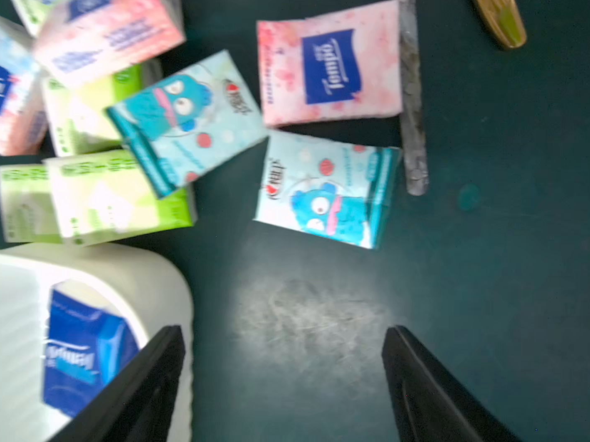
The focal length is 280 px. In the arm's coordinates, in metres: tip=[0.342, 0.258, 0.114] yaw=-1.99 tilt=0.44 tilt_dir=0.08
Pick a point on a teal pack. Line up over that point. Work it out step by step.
Teal pack: at (327, 190)
Where the gripper would land: (315, 255)
Error right in the image ≈ 0.010 m
Error up in the image ≈ 0.045 m
Image right, in the arm's axes = (cos(yaw), sin(yaw)) = (cos(-1.99), sin(-1.99)) = (-0.407, -0.913)
Image up, in the arm's axes = (-sin(yaw), cos(yaw)) = (0.913, -0.407)
Move = error right × image right + error up × image up = 0.010 × (-0.407, -0.913) + 0.045 × (0.913, -0.407) = (0.037, -0.027) m
Target = tip + move = (0.342, 0.258) + (0.037, -0.027) = (0.379, 0.231) m
Length of the move = √(0.037² + (-0.027)²) = 0.046 m
Lined up before moving (within 0.02 m)? 0.046 ≥ 0.02, so no
